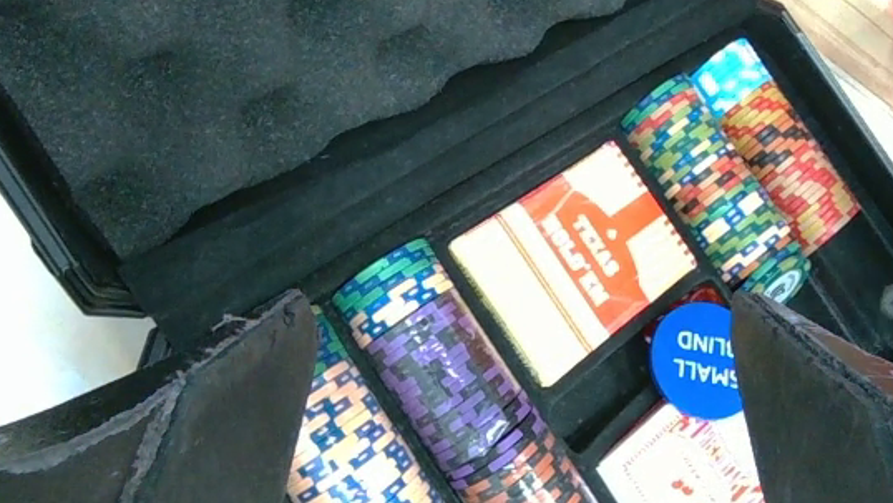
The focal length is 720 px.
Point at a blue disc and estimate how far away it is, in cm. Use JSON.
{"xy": [692, 354], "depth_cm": 29.5}
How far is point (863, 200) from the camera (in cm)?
35.1
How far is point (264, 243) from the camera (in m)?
0.21
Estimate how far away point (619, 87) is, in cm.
30.1
